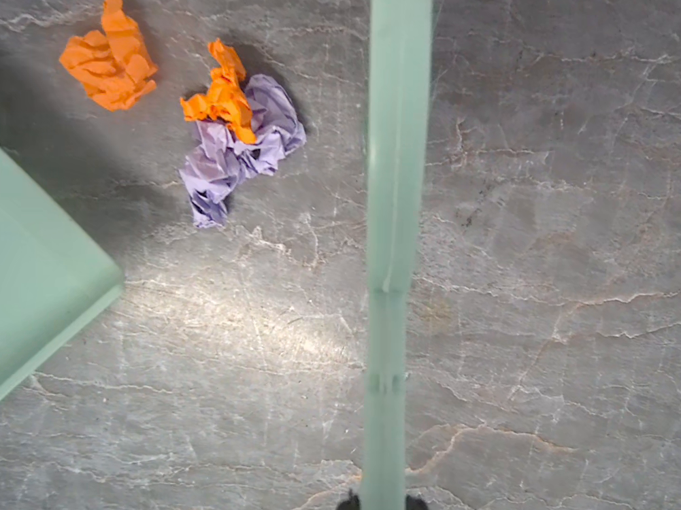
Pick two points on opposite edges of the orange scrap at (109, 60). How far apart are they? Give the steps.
Real span ≈ 3.2 cm
Endpoints: (82, 84), (141, 33)
Span in pixels = sqrt((141 - 82)^2 + (84 - 33)^2) = 78 px
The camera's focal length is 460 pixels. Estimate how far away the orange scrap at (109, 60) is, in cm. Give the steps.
Depth = focal length * real span / span in pixels = 460 * 3.2 / 78 = 18.9 cm
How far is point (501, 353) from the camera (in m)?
0.264
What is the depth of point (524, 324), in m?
0.260
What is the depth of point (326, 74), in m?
0.214
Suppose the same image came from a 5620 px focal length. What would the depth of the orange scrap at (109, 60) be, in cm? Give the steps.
Depth = focal length * real span / span in pixels = 5620 * 3.2 / 78 = 230.6 cm
